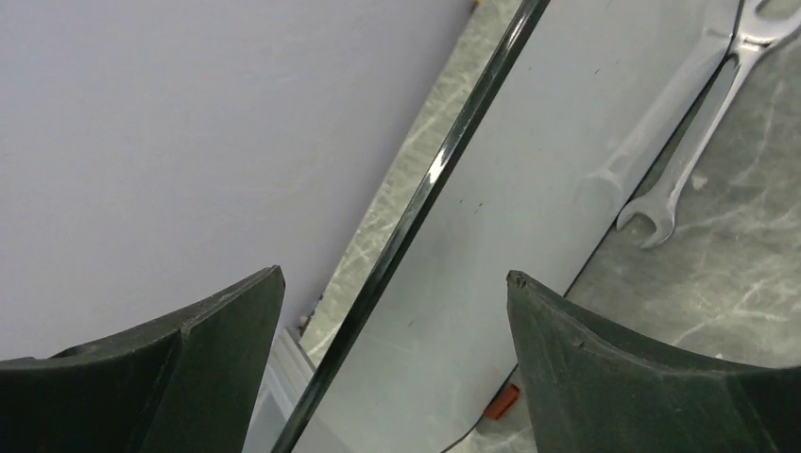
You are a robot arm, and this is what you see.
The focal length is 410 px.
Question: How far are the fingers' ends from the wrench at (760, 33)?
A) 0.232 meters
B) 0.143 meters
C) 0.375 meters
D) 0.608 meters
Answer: C) 0.375 meters

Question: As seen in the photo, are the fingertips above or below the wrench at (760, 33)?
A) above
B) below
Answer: B) below

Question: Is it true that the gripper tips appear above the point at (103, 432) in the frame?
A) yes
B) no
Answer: A) yes

